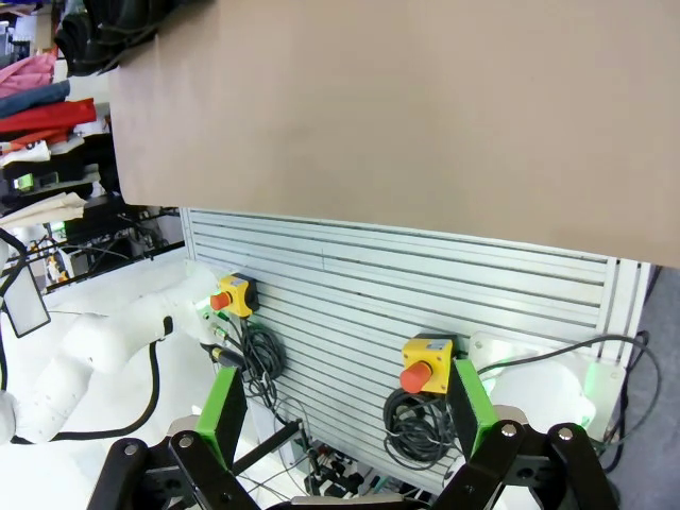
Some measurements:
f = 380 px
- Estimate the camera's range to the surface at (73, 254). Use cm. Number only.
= 280
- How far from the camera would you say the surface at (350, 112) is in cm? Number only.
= 42
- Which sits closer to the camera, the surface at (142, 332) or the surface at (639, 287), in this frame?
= surface at (639, 287)
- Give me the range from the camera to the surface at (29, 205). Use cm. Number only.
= 143
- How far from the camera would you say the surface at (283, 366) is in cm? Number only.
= 90
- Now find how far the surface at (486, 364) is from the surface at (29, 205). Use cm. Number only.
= 201
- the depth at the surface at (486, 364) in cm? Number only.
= 54
